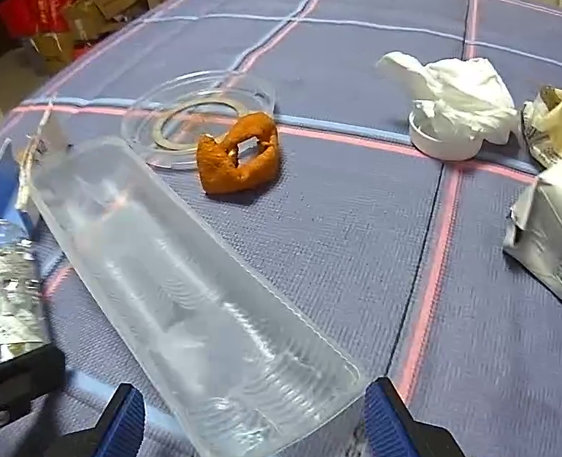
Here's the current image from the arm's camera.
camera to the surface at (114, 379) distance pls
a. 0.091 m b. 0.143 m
b.
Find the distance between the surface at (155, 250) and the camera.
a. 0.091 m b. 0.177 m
b.
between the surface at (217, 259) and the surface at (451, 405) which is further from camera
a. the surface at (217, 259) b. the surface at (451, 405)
a.
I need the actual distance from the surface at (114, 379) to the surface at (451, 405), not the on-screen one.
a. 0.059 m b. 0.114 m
b.
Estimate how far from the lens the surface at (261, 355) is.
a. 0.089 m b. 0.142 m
b.
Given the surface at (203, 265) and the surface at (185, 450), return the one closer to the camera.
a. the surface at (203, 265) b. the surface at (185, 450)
b.
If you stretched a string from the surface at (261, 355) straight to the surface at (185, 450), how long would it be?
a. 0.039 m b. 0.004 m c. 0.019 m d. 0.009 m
a.
